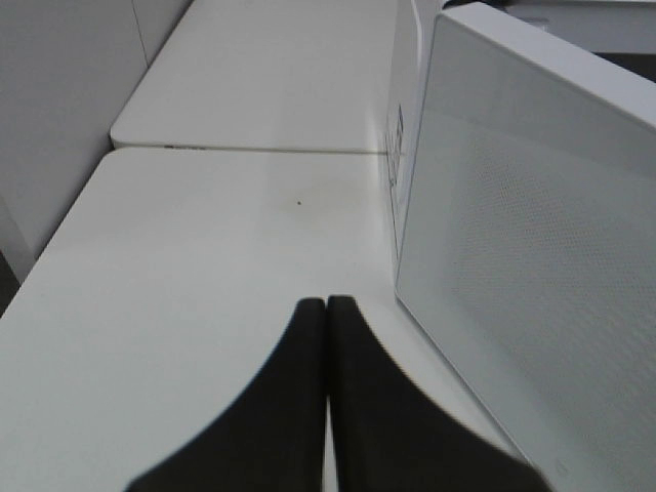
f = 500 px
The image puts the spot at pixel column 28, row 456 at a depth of 348 mm.
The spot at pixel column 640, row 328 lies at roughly 232 mm from the camera.
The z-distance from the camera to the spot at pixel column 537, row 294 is 285 mm.
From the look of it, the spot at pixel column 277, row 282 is 470 mm from the camera.
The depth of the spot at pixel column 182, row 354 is 411 mm.
